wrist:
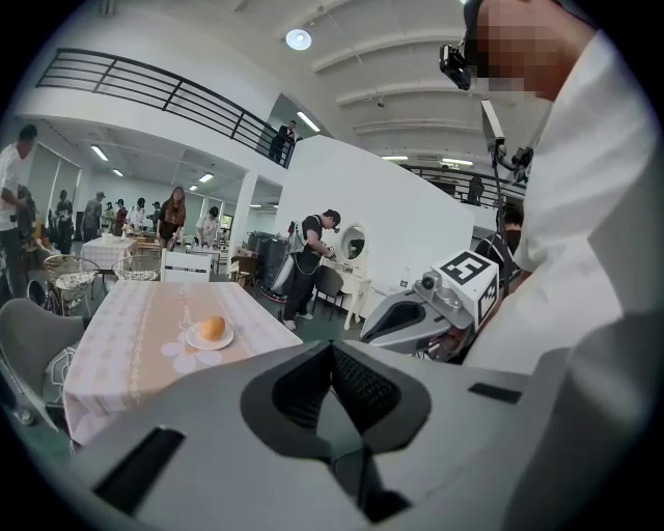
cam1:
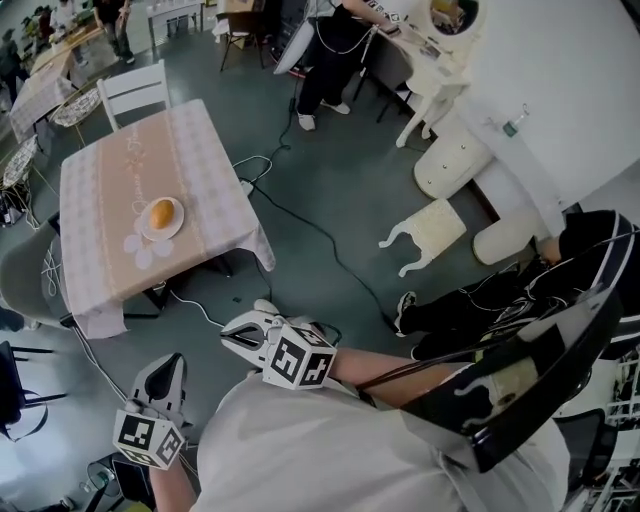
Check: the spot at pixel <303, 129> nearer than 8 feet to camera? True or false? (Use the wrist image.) False.
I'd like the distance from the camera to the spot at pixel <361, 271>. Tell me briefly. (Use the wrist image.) It's about 7.7 feet away.
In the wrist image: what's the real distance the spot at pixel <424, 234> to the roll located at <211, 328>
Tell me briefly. Approximately 7.9 feet.
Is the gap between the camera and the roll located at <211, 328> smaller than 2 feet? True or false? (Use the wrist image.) True.
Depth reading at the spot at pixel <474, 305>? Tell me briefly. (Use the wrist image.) Its depth is about 0.4 feet.
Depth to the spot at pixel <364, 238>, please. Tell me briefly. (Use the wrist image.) About 7.7 feet.
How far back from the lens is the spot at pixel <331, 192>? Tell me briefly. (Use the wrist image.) Its depth is about 8.8 feet.
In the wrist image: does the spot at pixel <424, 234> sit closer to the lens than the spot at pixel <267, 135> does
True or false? True.
